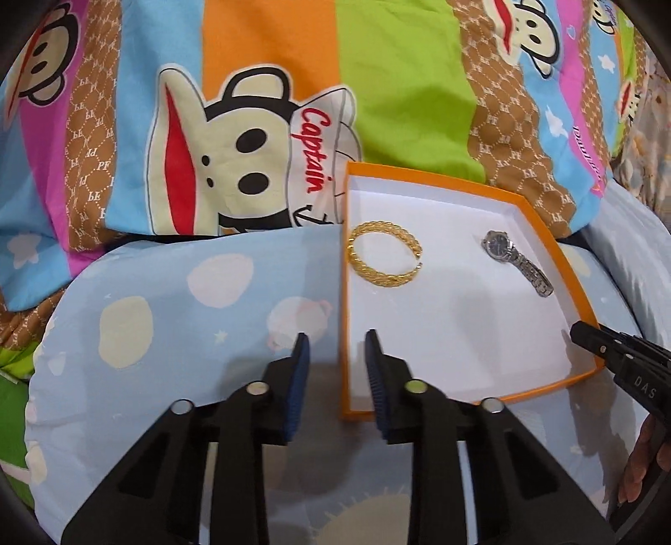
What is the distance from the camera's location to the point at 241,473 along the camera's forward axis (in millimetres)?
44

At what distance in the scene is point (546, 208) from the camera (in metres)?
0.227

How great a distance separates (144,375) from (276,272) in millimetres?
110

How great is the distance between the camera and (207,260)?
17.0cm

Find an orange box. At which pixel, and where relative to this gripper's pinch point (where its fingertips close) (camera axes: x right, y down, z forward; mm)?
[541,247], offset (205, -59, 65)

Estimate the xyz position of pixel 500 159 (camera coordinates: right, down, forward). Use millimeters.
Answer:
(197, -135, 240)

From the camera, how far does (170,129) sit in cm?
16.7

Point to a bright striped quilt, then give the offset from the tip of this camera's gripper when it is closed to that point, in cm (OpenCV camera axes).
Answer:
[378,84], offset (4.0, -21.1, 6.2)

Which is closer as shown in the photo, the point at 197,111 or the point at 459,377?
the point at 459,377

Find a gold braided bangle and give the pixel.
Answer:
(384, 254)

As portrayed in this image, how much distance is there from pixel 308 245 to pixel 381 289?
62 mm

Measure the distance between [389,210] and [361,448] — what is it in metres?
0.189

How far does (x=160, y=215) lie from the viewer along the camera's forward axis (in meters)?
0.198

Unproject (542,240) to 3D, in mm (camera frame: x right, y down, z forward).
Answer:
(208, -32, 197)

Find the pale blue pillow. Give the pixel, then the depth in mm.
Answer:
[189,302], 147 mm

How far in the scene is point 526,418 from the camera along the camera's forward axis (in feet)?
0.349

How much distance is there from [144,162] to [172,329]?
166 millimetres

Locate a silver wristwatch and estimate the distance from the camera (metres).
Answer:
(518, 262), 0.193 metres

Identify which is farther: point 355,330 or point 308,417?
point 355,330

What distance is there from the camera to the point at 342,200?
218mm

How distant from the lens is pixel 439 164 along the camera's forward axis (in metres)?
0.232
